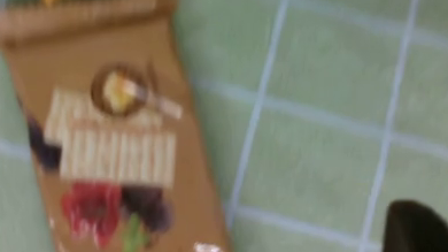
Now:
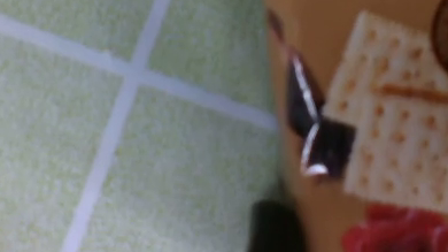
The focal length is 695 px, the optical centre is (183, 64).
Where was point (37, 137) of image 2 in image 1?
out of view
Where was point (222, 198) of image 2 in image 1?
[4, 198]
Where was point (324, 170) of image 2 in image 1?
[41, 166]
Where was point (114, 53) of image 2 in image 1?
out of view
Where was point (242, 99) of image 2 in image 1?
[12, 145]
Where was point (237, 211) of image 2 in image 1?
[13, 204]
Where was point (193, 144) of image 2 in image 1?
out of view
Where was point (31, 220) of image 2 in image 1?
out of view
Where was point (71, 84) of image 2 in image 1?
out of view
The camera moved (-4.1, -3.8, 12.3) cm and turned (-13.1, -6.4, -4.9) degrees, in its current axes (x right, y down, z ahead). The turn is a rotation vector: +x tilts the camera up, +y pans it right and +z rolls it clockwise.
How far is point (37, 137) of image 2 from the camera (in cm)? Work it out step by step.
Same point in image 1: out of view, so can't triangulate
Estimated depth ≈ 11.8 cm
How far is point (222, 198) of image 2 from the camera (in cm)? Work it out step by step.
Same point in image 1: (4, 198)
Lens distortion: small
Without the rotation = (4, 198) rotated by (13.1, 6.4, 4.9) degrees = (83, 24)
Shift in y = 24 - 198 = -174 px
Pixels from centre = 24 - 64 = -40 px
Depth = (focal length * move down - pixels from centre * move ahead) / shift = (695 * (-3.8) - (-40) * 12.3) / (-174) = (-2641 - (-492)) / (-174) = -2149 / (-174) = 12.4 cm
